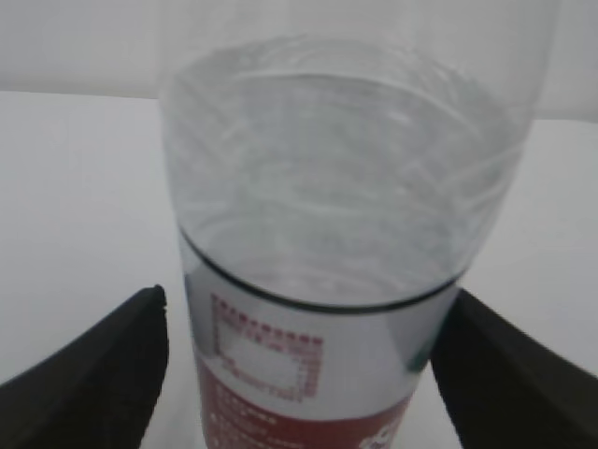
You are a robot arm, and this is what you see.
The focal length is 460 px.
Give me the range from the camera to pixel column 278, row 382.
Answer: roughly 0.085m
Please determine whether pixel column 164, row 195 is closer to the camera than pixel column 174, row 429.
Answer: no
How far does pixel column 455, row 319 lie from the point of view of this shot?
Answer: roughly 0.097m
how far apart pixel column 277, row 395 and pixel column 455, row 319
Answer: roughly 0.040m
